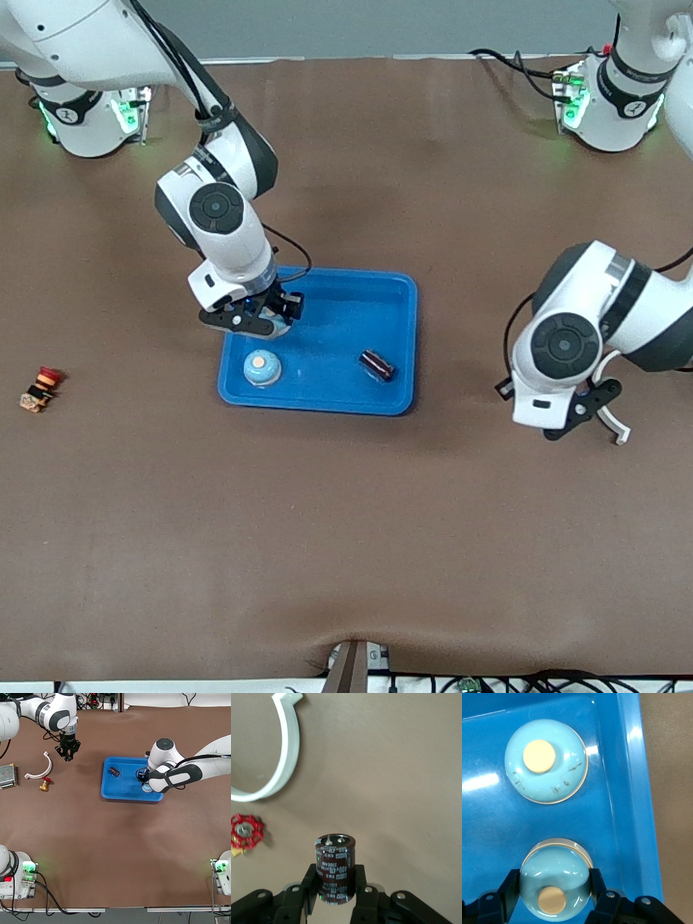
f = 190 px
Question: which of the blue bell at pixel (554, 880) and the spot at pixel (664, 718) does the camera see from farther away
A. the spot at pixel (664, 718)
B. the blue bell at pixel (554, 880)
Answer: A.

Question: From where the camera sits, does the spot at pixel (665, 901) lie nearer than the spot at pixel (625, 721)?
A. Yes
B. No
Answer: B.

Question: Camera distance of the tray at pixel (638, 788)?
A. 0.240m
B. 0.126m
C. 0.066m
Answer: B.

Question: farther from camera: the spot at pixel (570, 840) or the spot at pixel (638, 822)?
A. the spot at pixel (570, 840)
B. the spot at pixel (638, 822)
Answer: A.

